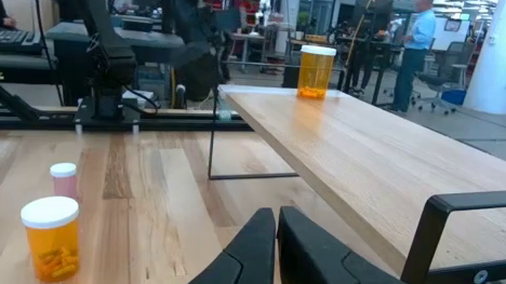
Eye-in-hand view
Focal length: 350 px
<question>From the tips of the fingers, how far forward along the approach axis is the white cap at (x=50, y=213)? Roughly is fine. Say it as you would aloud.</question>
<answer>Seventeen centimetres.</answer>
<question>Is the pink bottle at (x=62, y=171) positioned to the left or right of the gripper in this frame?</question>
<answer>Left.</answer>
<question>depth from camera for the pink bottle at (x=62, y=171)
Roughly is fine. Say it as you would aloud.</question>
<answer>Thirty-nine centimetres.</answer>
